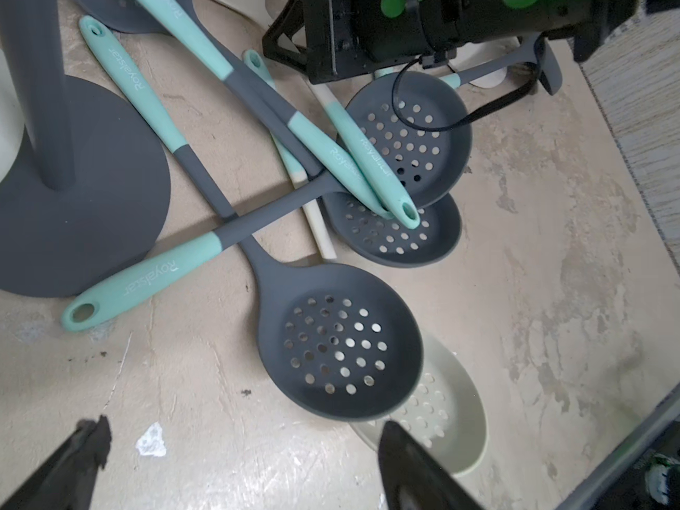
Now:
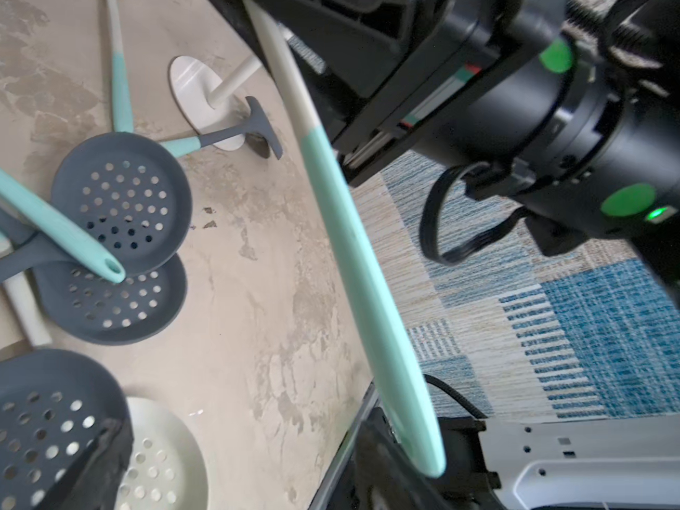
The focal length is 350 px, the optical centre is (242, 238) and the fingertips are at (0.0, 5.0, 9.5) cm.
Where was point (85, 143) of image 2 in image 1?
[366, 87]
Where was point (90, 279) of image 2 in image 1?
[362, 211]
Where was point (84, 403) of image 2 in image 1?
[370, 312]
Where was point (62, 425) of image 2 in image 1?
[354, 325]
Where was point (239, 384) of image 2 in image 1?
[494, 340]
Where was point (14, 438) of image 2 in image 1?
[320, 325]
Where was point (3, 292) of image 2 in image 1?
[303, 214]
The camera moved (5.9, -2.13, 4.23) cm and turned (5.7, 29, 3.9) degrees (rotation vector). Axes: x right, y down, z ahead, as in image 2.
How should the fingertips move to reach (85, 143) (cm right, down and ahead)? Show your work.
In image 1: (366, 87)
Lens distortion: small
Without the rotation = (366, 87) rotated by (-5.7, -29, -3.9) degrees = (174, 130)
Shift in x = 174 - 85 = 89 px
Pixels from centre = 174 - 242 = -68 px
Depth = (focal length * move right - pixels from centre * move ahead) / shift = (350 * 5.9 - (-68) * 4.23) / 89 = (2065 - (-287.64)) / 89 = 2352.64 / 89 = 26.4 cm
Right of the camera ≈ -11.8 cm
Down from the camera ≈ -6.7 cm
Offset = (right, down, depth) - fingertips = (-11.8, -6.7, 26.4) - (0.0, 5.0, 9.5) = (-11.8, -11.7, 16.9) cm
Would closing now pinch that exact spot? no
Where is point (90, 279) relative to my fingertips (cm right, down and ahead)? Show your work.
In image 1: (362, 211)
Lens distortion: small
Without the rotation = (362, 211) rotated by (-5.7, -29, -3.9) degrees = (179, 245)
Shift in x = 179 - 90 = 89 px
Pixels from centre = 179 - 242 = -63 px
Depth = (focal length * move right - pixels from centre * move ahead) / shift = (350 * 5.9 - (-63) * 4.23) / 89 = (2065 - (-266.49)) / 89 = 2331.49 / 89 = 26.2 cm
Right of the camera ≈ -11.3 cm
Down from the camera ≈ 2.9 cm
Offset = (right, down, depth) - fingertips = (-11.3, 2.9, 26.2) - (0.0, 5.0, 9.5) = (-11.3, -2.1, 16.7) cm
Would closing now pinch that exact spot? no
